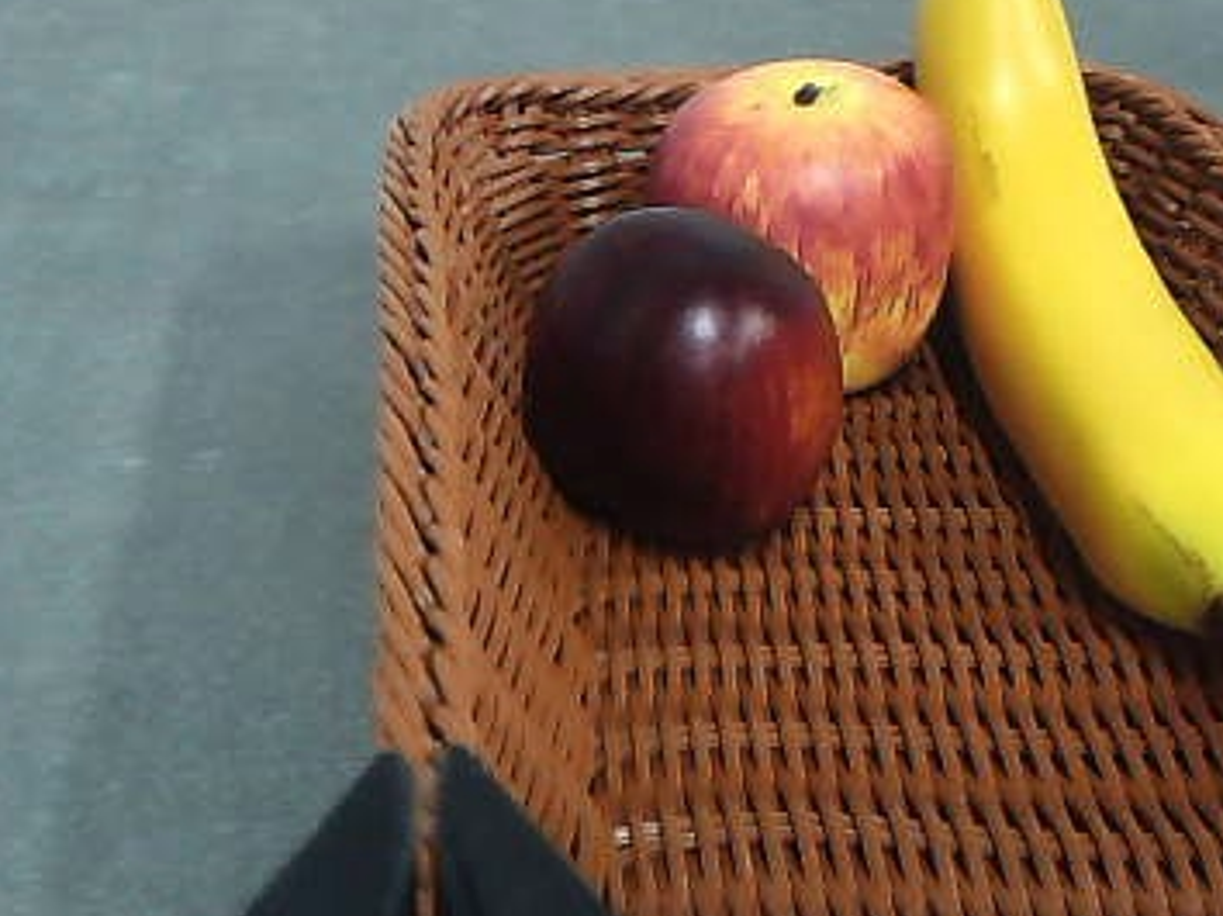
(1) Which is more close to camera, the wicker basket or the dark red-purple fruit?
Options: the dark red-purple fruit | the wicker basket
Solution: the wicker basket
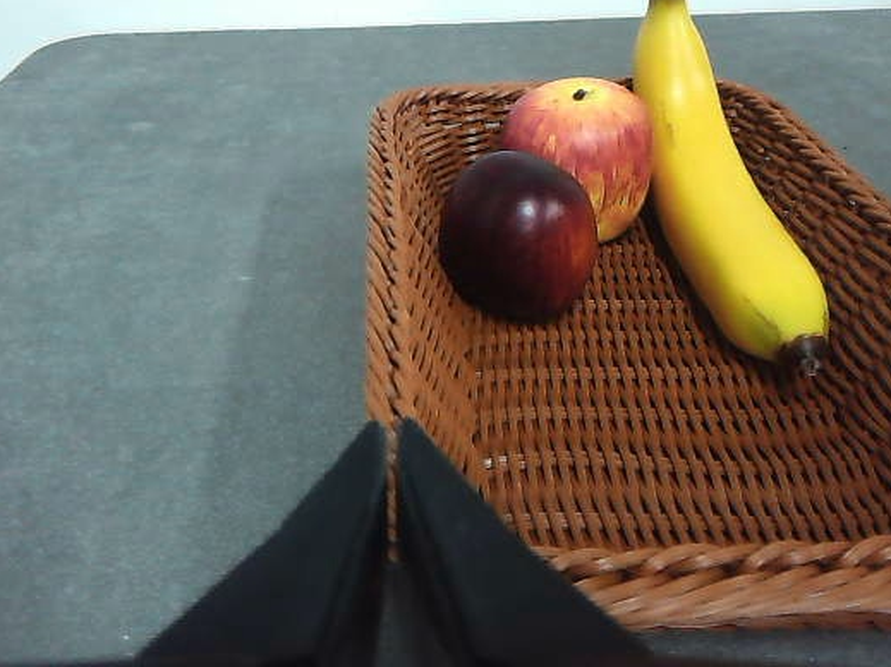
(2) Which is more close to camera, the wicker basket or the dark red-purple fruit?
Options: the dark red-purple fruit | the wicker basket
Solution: the wicker basket
